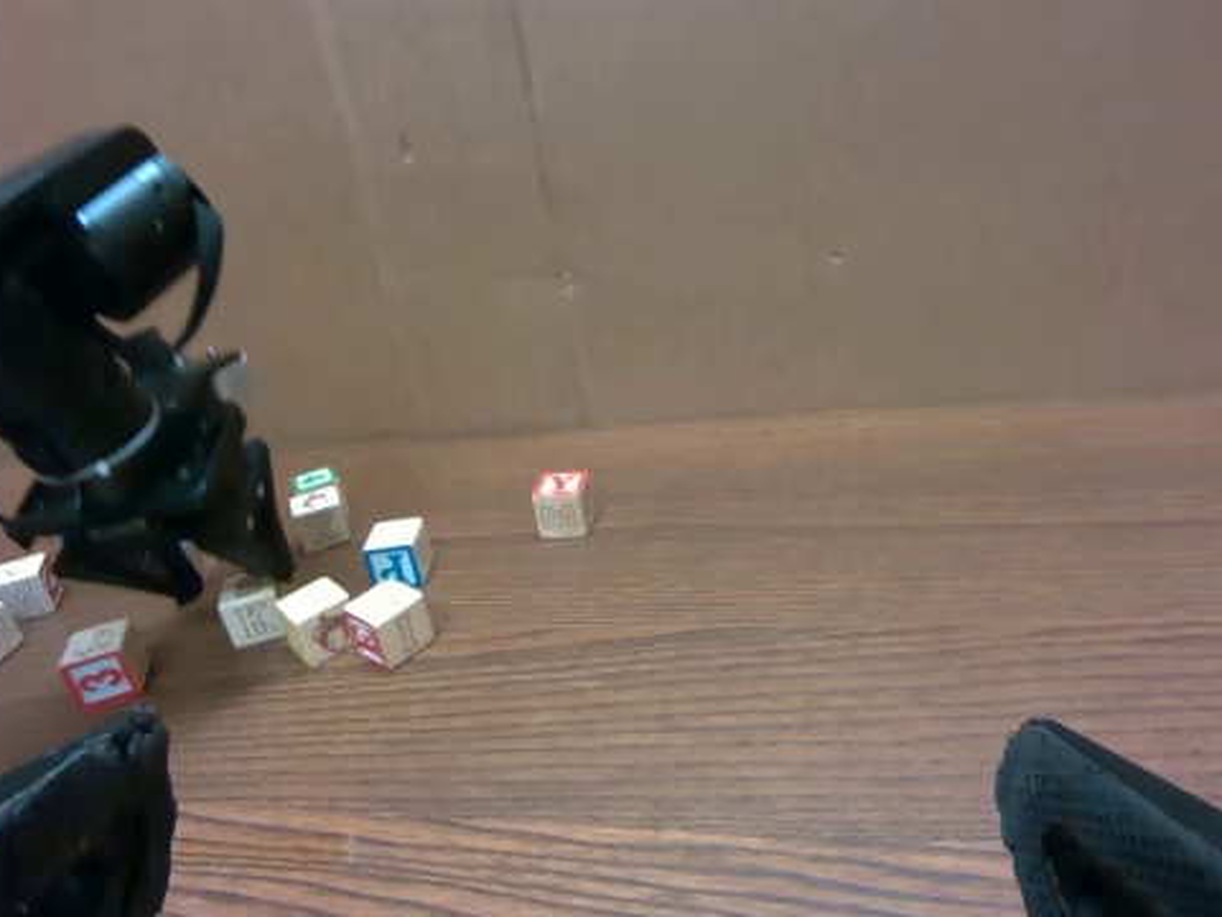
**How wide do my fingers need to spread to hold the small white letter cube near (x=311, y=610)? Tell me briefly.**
Width-wise, the small white letter cube near (x=311, y=610) comes in at 3.3 centimetres.

